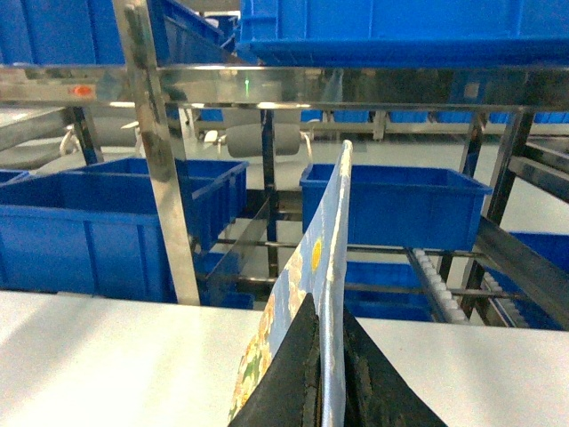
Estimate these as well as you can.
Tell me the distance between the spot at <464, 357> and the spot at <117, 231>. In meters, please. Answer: 0.56 m.
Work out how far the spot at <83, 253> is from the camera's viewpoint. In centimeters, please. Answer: 63 cm.
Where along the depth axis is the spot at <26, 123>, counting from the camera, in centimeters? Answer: 103 cm.
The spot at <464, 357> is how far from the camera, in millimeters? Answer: 469 mm.
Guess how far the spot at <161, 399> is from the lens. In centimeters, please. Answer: 42 cm.
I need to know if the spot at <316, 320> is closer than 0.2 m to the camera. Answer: Yes.
